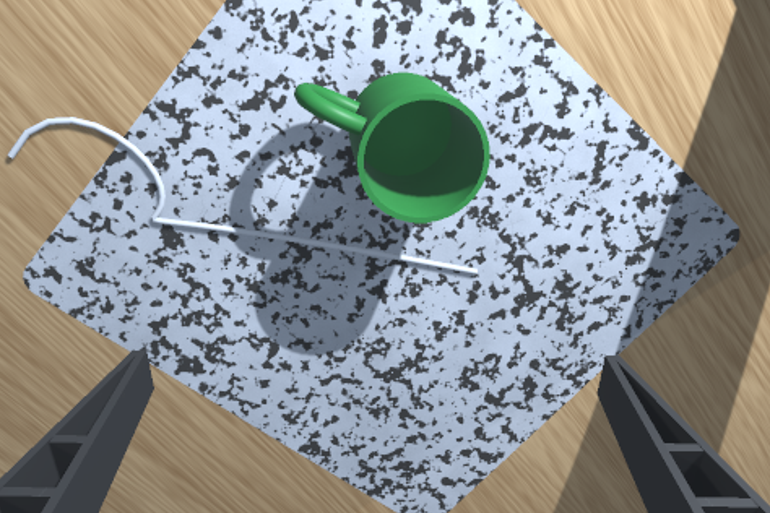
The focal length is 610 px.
Q1. Estimate the sideways and vertical offset of the spot at pixel (421,473) from the gripper's line of sight. Use centimetres.
A1. 3.6 to the right, 29.5 down

Q2. The gripper tips — how far from the mug (centimetres)? Number only.
A2. 25.3

Q3. Looking at the image, is the spot at pixel (457,510) situated on the gripper's left or right?
A3. right

Q4. In the wrist image, what vertical offset does the spot at pixel (315,72) have from the end effector's pointing axis (centimetres)?
A4. 0.7 up

Q5. Right or left: which way to slide the gripper toward the spot at pixel (315,72)?
A5. left

Q6. What vertical offset, in the gripper frame, lies between the spot at pixel (457,510) and the gripper's approach axis (centimetres)?
A6. 33.6 down

